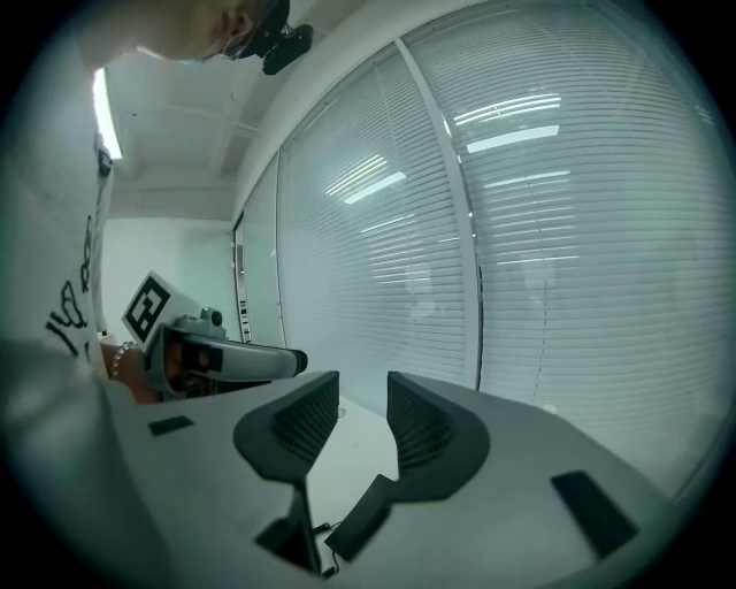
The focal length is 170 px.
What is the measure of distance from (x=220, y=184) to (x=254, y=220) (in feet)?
6.624

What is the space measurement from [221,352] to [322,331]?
0.709m

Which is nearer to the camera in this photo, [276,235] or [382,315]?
[382,315]

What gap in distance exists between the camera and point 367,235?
0.583 metres

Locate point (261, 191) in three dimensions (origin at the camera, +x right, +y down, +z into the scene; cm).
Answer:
(-98.0, -91.5, 132.0)

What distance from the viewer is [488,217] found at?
346 millimetres

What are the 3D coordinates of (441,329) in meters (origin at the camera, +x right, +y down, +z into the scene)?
(0.197, 0.105, 0.447)

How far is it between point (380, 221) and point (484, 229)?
31.5cm

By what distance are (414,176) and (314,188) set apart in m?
0.544

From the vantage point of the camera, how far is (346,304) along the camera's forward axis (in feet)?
2.195

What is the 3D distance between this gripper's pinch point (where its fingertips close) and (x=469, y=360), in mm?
385

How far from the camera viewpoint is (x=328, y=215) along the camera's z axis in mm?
711

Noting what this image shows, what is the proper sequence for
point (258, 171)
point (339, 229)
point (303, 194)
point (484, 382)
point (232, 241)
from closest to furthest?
1. point (484, 382)
2. point (339, 229)
3. point (303, 194)
4. point (258, 171)
5. point (232, 241)

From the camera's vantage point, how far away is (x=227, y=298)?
89.23 inches

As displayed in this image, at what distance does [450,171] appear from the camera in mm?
369

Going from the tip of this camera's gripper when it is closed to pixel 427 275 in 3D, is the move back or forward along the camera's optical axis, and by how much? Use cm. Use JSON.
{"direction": "forward", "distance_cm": 35.6}

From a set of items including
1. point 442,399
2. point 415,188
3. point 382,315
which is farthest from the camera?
point 382,315

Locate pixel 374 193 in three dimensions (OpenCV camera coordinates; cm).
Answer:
(2.0, -33.4, 55.0)

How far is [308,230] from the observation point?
0.813 metres

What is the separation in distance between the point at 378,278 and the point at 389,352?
0.247 metres

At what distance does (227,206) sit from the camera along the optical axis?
2281 mm

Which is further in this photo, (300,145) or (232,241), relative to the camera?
(232,241)

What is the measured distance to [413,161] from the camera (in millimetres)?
447

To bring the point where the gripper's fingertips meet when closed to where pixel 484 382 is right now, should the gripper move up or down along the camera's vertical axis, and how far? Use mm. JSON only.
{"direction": "down", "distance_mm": 183}

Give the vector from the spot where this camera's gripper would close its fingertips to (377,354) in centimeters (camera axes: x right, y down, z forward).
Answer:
(4.0, 17.2, 48.3)

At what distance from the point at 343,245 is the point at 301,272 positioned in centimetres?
33.5

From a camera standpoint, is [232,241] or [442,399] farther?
[232,241]
